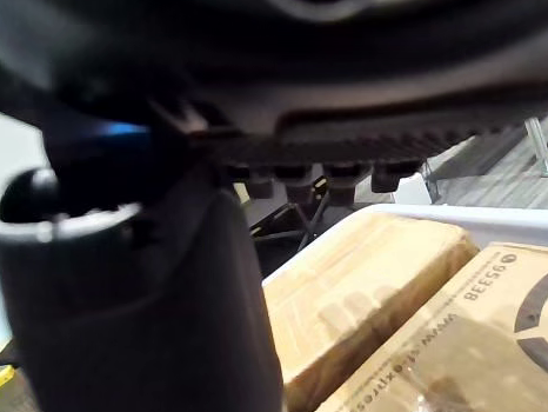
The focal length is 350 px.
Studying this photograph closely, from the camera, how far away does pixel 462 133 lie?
61mm

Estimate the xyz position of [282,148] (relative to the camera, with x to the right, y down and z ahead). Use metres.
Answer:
(0.002, -0.010, 0.063)

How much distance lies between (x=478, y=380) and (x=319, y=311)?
0.094 m

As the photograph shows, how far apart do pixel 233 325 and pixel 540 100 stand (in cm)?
6.3

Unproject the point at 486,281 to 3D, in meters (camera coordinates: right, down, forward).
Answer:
(0.110, 0.039, 0.177)

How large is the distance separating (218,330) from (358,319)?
5.60 inches

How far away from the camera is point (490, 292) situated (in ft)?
0.554

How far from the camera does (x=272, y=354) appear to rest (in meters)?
0.077

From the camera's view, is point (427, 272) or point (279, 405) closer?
point (279, 405)

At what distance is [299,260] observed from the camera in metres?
0.290

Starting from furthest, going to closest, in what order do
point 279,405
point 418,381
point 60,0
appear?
point 418,381
point 279,405
point 60,0

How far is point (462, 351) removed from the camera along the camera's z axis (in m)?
0.149

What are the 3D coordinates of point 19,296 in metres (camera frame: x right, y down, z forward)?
(-0.036, 0.013, 0.050)

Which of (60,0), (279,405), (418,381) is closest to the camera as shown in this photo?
(60,0)

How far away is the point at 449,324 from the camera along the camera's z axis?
0.166 m

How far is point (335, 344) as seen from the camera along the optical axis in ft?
0.585

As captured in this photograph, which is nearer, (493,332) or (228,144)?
(228,144)

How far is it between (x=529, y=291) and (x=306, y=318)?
117 millimetres

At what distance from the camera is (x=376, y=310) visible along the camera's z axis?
0.187 meters

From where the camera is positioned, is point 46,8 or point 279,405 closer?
point 46,8

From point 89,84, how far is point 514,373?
0.163 meters

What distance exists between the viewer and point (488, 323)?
0.507ft

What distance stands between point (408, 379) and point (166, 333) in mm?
136
